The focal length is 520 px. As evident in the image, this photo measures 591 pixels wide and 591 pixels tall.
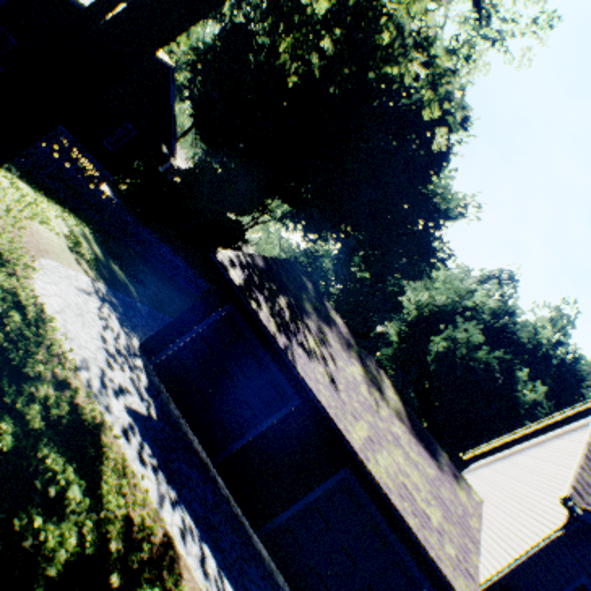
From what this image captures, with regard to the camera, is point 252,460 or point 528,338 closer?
point 252,460

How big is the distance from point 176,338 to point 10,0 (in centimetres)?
1438

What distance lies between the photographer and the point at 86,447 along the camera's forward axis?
27.5ft

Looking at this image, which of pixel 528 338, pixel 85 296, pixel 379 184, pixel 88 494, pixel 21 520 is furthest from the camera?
pixel 528 338

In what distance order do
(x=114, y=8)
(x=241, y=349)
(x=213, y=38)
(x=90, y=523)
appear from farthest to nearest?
(x=213, y=38), (x=241, y=349), (x=114, y=8), (x=90, y=523)

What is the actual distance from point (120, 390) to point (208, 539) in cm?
369

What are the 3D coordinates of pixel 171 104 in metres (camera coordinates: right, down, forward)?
(-6.19, -9.39, 24.75)

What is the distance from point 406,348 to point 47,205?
40484 millimetres

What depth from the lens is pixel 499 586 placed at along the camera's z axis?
43.5 feet

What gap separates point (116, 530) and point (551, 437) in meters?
17.1

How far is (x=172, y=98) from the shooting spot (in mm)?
24448

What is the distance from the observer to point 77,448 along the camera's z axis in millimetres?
8035

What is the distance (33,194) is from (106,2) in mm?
6570

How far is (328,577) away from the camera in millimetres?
13597

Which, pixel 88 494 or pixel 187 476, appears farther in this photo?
pixel 187 476

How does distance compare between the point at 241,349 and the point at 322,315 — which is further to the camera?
the point at 322,315

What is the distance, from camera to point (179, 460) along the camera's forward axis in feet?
39.9

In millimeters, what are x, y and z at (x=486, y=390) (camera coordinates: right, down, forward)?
(15028, 7558, 43707)

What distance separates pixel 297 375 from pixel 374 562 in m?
5.07

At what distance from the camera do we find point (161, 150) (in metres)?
60.9

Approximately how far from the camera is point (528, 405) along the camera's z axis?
4741cm

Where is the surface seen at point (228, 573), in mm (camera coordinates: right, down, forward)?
(-1414, 5598, 10567)

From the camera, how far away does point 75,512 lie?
696 cm
